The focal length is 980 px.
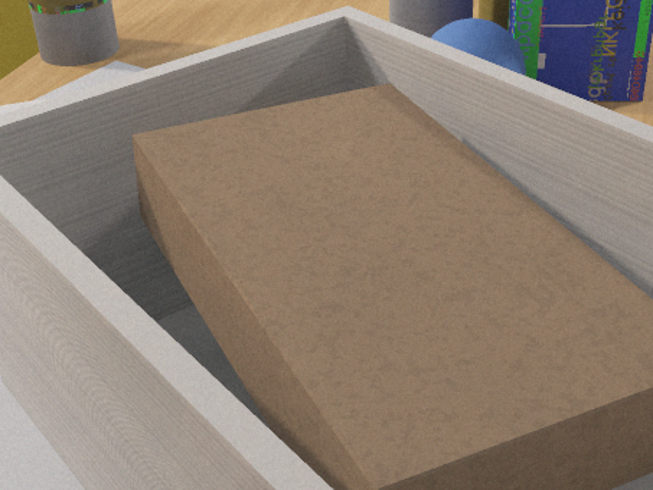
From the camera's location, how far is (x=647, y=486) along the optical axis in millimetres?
361

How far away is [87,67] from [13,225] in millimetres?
448

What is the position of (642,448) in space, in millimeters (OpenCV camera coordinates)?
(91, 58, 280)

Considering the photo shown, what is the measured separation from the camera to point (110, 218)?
1.376 ft

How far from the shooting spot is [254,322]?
29.0cm

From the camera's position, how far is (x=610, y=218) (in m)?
0.37

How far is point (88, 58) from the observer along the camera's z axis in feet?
2.41

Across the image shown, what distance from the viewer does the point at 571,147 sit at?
369 mm

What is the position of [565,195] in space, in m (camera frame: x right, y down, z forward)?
(0.092, -0.019, 0.380)

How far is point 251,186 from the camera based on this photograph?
0.35m

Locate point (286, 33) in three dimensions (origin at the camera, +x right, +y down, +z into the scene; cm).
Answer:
(-1.8, -9.3, 43.8)

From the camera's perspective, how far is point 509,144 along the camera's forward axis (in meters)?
0.40

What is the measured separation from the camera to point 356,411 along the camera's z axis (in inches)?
10.06
